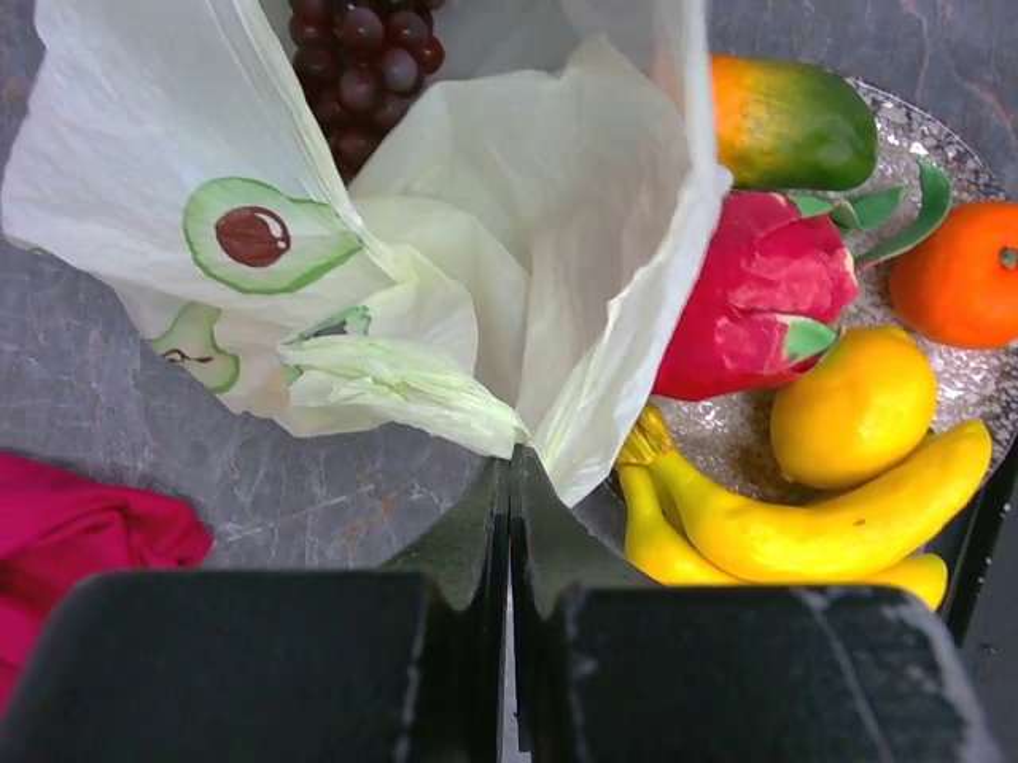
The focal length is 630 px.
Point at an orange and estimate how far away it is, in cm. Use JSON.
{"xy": [956, 282], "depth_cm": 29.7}
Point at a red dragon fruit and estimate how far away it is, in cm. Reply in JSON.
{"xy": [775, 282], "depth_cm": 25.1}
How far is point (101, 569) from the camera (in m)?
0.309
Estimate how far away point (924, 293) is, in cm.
30.8
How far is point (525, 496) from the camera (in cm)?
11.2
